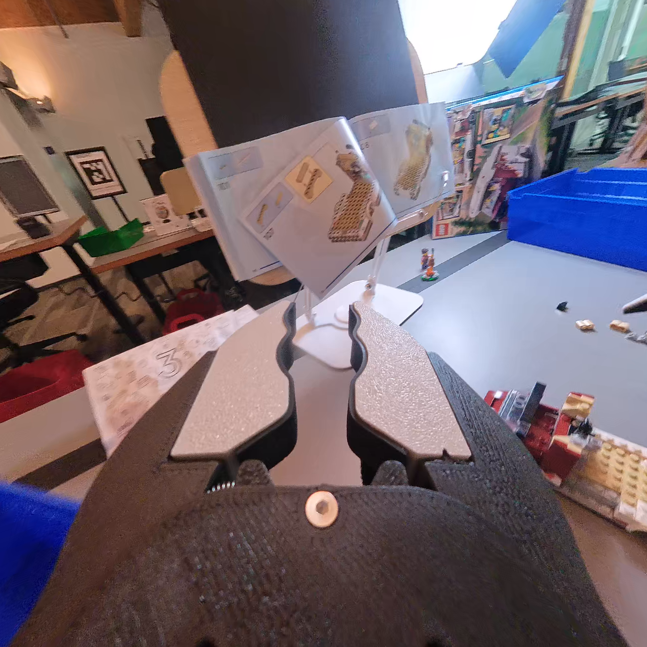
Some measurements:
Prompt: distance from camera to point (382, 360)?
Response: 90 millimetres.

Prompt: In this picture, how far from the camera is point (335, 270)?
Response: 308 millimetres.

Prompt: For my depth test, please say which of point (57, 81) and point (343, 223) is the farther object.
Response: Point (57, 81).

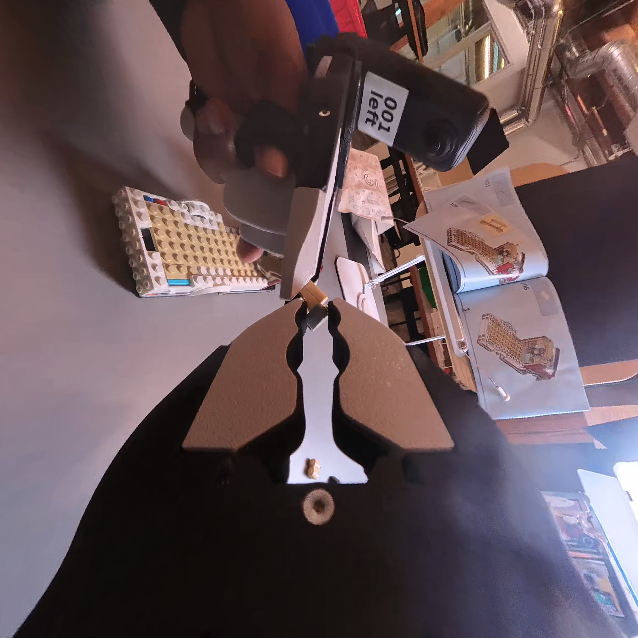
Prompt: distance from camera to point (557, 59)?
Response: 3533 millimetres.

Prompt: In this picture, how far from the camera is point (601, 443)?
Response: 503 millimetres.

Prompt: For my depth test, please say which of point (459, 525) and point (134, 72) is the farther object.
Response: Point (134, 72).

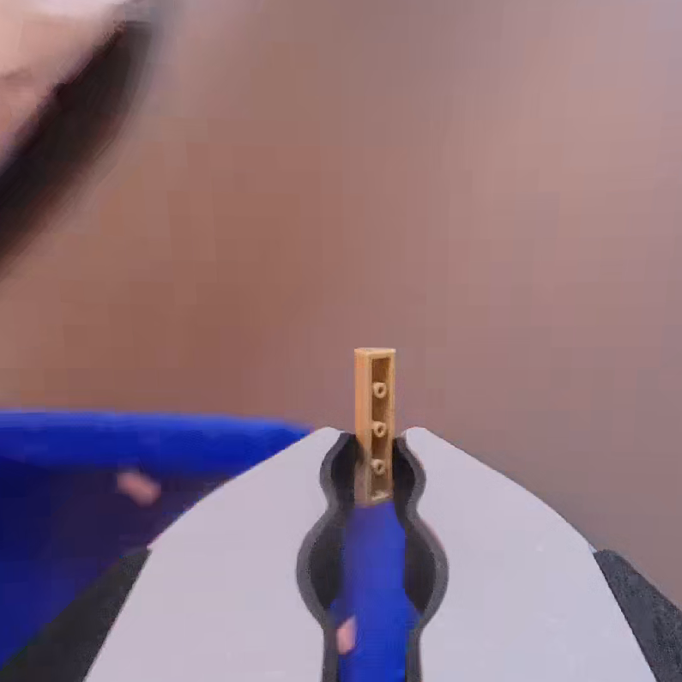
Prompt: distance from camera to point (47, 61)?
Response: 291 millimetres.

Prompt: In this picture, how far from the camera is point (136, 593)?
Response: 84 millimetres.

Prompt: For my depth test, please say which of point (504, 305) and point (111, 252) is the farther object.
Response: Point (111, 252).

